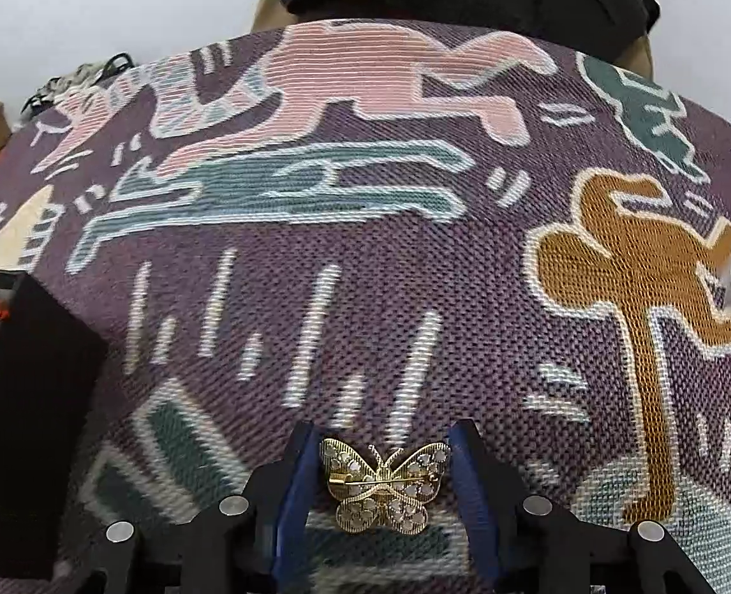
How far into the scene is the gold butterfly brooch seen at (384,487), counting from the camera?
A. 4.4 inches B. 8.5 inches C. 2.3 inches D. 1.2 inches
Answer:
A
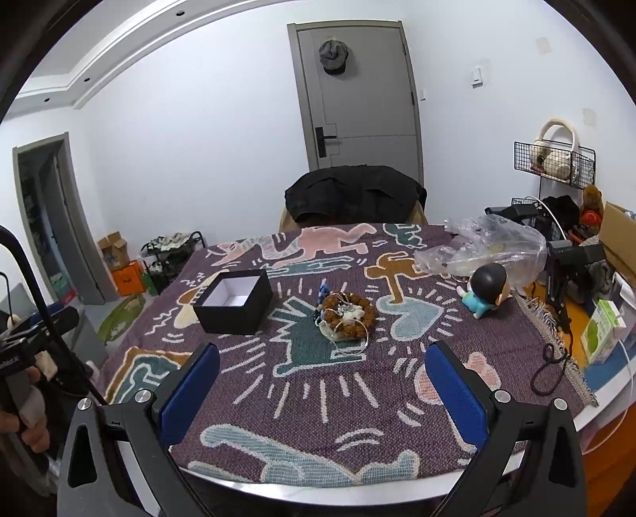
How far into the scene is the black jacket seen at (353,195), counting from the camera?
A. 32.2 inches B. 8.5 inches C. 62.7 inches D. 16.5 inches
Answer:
A
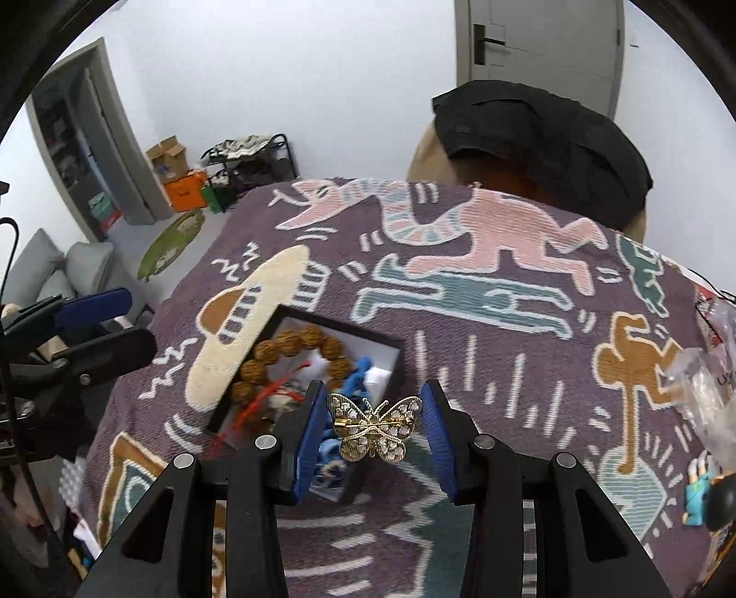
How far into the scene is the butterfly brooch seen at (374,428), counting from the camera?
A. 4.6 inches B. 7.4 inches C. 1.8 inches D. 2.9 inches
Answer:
A
